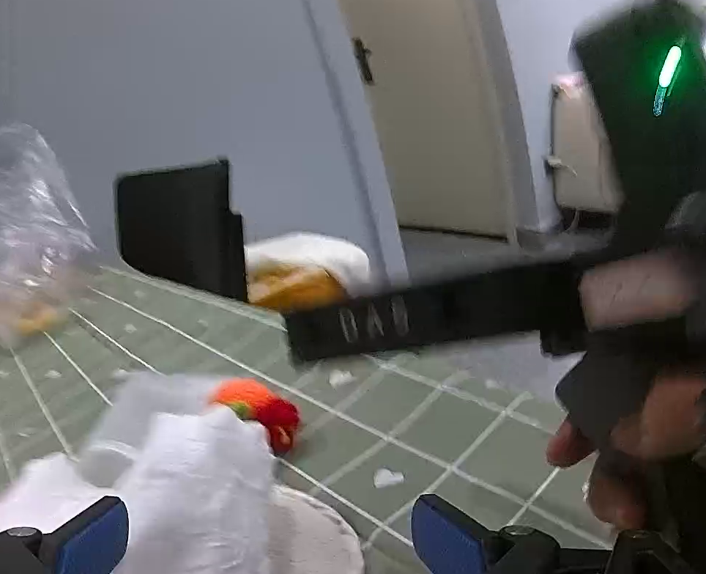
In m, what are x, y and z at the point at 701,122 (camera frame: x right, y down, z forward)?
(0.074, -0.037, 0.094)

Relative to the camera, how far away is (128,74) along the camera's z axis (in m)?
1.031

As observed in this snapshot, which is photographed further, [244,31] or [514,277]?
[244,31]

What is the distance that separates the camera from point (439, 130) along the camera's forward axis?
2608mm

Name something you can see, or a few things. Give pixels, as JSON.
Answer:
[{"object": "white cloth", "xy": [192, 530]}]

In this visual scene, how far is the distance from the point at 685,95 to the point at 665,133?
10mm

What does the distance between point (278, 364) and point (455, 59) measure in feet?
7.652

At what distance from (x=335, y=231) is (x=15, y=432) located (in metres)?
1.165

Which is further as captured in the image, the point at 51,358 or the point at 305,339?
the point at 51,358

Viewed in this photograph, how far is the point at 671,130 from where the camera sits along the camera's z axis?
10.1cm

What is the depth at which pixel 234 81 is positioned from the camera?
1.214 m

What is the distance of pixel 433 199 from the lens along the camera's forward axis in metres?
2.828

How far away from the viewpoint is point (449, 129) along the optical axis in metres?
2.570

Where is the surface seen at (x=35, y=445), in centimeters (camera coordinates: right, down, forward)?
(-24.3, 11.7, 35.7)

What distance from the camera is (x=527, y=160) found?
2350mm

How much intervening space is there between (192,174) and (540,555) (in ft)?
2.085

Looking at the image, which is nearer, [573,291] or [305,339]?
[573,291]

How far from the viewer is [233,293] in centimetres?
65.9
